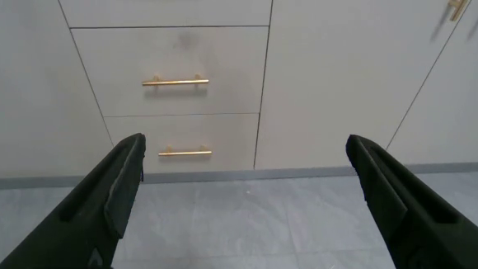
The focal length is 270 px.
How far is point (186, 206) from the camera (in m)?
0.898
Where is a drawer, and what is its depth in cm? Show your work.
Location: (128, 54)
Edges: (87, 72), (263, 69)
Apparent span = √((263 - 87)² + (72 - 69)²) = 176 px
Physical span ≈ 41.6 cm
Depth = focal length × physical span / apparent span = 270 × 41.6 / 176 = 63.8 cm
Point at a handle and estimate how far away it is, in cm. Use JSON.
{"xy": [199, 81], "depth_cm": 65.8}
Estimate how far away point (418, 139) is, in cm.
88.8
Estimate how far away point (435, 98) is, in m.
0.769
